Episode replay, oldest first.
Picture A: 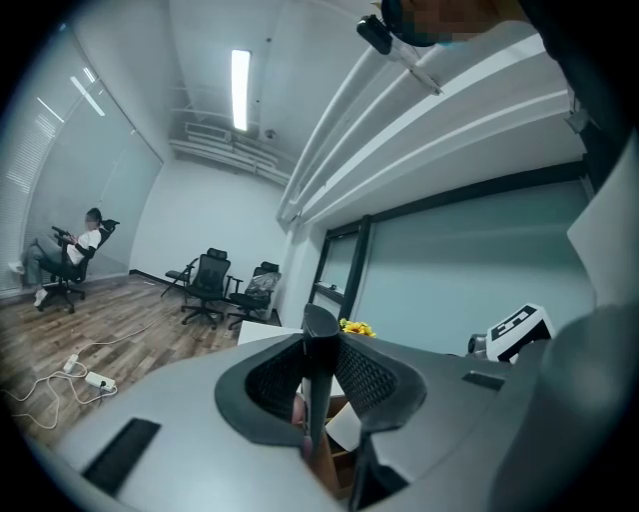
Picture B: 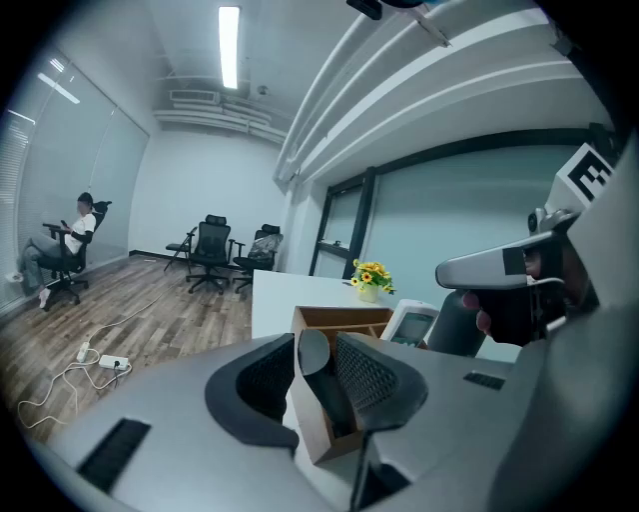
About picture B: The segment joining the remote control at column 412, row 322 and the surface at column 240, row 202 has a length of 3.23 meters.
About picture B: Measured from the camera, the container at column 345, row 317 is 0.24 meters away.
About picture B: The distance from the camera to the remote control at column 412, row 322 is 0.16 meters.
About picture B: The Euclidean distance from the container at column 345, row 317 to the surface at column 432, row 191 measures 1.11 meters.
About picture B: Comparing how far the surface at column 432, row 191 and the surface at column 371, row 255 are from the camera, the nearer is the surface at column 432, row 191.
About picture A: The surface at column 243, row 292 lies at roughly 2.88 meters from the camera.
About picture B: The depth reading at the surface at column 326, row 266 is 2.10 meters.
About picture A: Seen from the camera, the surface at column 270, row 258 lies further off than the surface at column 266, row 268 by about 0.43 meters.
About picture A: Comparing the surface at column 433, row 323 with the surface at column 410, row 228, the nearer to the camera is the surface at column 433, row 323.
